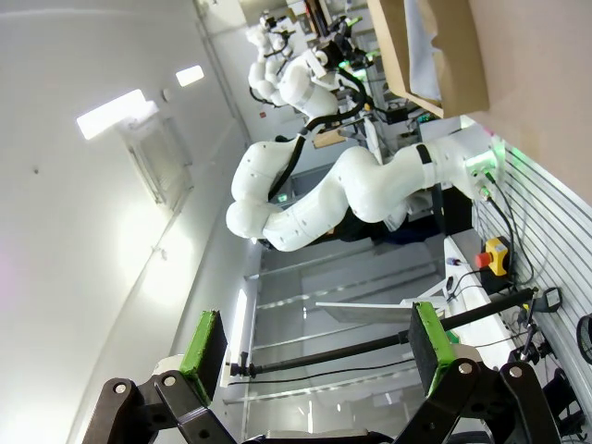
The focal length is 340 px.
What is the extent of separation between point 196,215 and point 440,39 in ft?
10.32

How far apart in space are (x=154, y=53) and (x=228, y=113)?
2015 millimetres

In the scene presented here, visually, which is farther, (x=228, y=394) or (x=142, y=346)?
(x=228, y=394)

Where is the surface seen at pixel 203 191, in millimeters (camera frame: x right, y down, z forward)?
(-1068, -401, 3599)

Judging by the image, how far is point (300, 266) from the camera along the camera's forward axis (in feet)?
13.99

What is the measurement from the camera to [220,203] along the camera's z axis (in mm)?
3879

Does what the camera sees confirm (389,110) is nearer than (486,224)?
No

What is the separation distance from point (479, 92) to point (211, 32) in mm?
5762

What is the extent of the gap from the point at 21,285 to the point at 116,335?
73.2cm

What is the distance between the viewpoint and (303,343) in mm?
3218

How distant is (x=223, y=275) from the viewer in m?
3.48

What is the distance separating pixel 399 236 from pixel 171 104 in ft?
8.91

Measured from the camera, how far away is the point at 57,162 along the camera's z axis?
167.1cm

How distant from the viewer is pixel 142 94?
2777 millimetres

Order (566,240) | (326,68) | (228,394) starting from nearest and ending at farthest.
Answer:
(566,240) < (326,68) < (228,394)

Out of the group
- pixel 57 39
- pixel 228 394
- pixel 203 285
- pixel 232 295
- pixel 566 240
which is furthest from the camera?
pixel 232 295

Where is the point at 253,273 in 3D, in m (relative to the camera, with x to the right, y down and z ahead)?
(-0.594, 0.584, 4.214)

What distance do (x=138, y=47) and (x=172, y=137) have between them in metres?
1.04

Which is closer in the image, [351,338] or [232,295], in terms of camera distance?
[351,338]

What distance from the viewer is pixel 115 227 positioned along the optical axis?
82.73 inches

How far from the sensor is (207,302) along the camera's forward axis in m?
3.03

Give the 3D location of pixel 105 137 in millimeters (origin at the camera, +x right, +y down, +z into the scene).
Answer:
(-1469, -678, 2185)

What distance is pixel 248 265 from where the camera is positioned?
4160 millimetres
